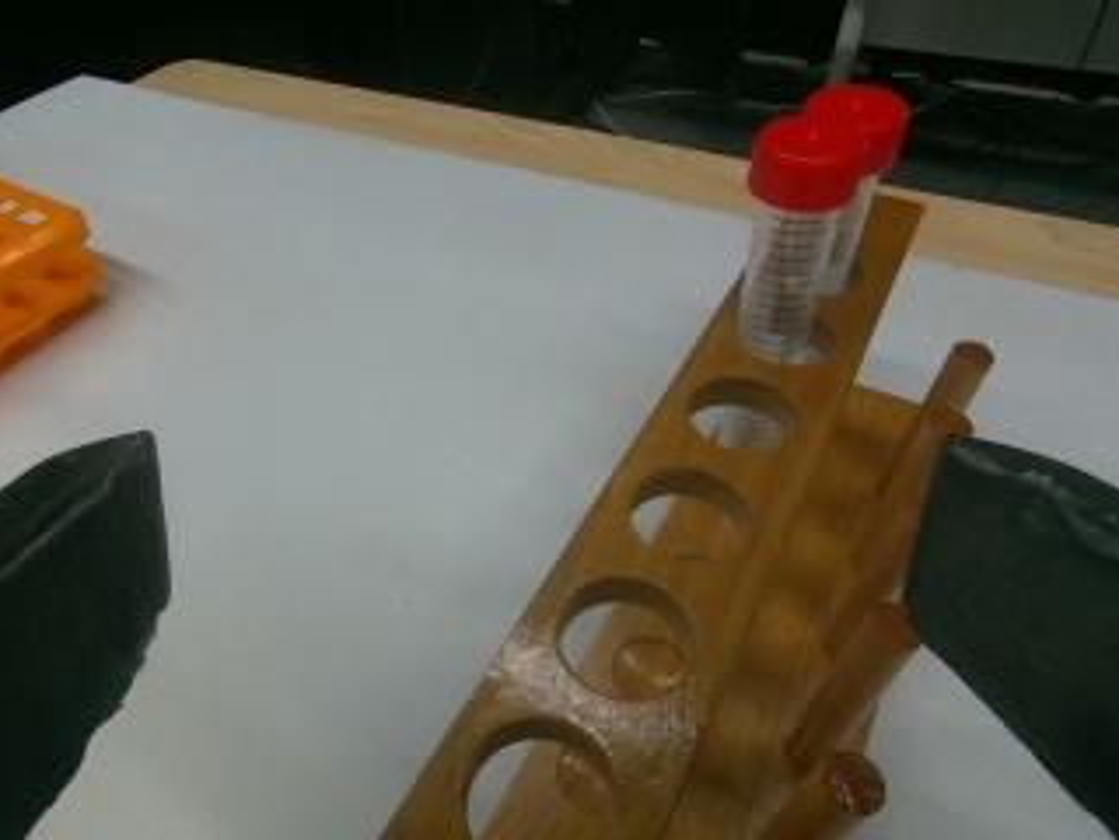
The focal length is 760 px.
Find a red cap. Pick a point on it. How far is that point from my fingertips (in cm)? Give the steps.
Where the fingertips would meet: pixel (516, 463), depth ~ 11.2 cm
Red cap: pixel (806, 173), depth ~ 14.4 cm
Ahead = object depth - fingertip depth = 14.4 - 11.2 = 3.2 cm
Right of the fingertips ~ 5.8 cm
Down from the fingertips ~ -5.3 cm
Distance = sqrt(ahead**2 + right**2 + down**2) = sqrt(3.2**2 + 5.8**2 + (-5.3)**2) = 8.5 cm
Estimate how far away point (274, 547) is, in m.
0.252
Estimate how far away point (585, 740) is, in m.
0.117
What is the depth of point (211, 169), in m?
0.451
